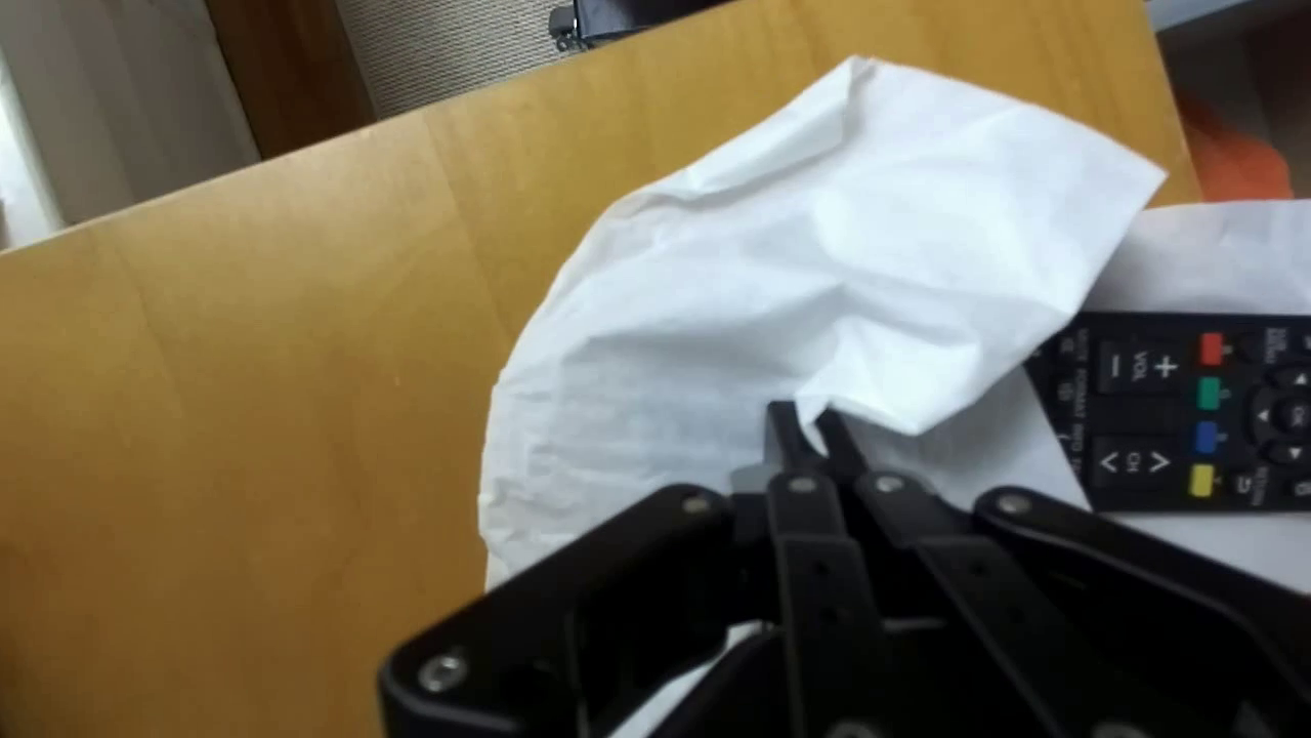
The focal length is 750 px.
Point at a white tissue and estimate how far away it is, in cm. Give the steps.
Position in the image: (848, 268)
Edges: (694, 162), (847, 412)
Span in pixels = sqrt((847 - 694)**2 + (412 - 162)**2) = 293 px
Physical span ~ 6.6 cm
Depth = focal length * physical span / span in pixels = 750 * 6.6 / 293 = 16.9 cm
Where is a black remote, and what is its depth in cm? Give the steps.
Position in the image: (1172, 387)
Edges: (1168, 314), (1168, 510)
Span in pixels = 510 - 314 = 196 px
Physical span ~ 4.8 cm
Depth = focal length * physical span / span in pixels = 750 * 4.8 / 196 = 18.4 cm
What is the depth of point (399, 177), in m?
0.187
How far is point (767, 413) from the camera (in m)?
0.163
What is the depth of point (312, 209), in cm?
18.6
